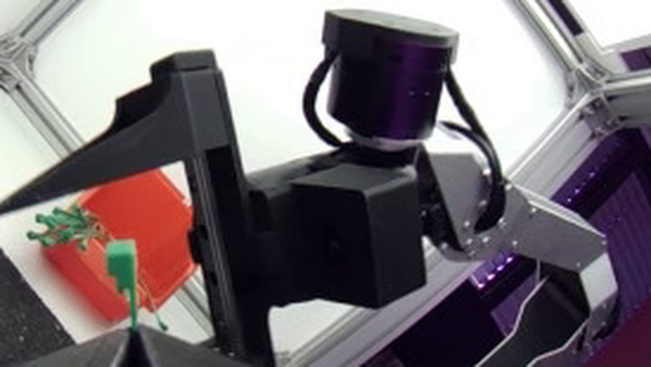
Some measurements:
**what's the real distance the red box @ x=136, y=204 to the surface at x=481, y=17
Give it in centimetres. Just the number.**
63.6

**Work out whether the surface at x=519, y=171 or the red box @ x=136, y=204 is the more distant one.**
surface at x=519, y=171

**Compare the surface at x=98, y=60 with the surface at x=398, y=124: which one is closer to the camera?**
surface at x=398, y=124

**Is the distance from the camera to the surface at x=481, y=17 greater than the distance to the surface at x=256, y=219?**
Yep.

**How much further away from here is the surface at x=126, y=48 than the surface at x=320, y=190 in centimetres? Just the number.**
61.6

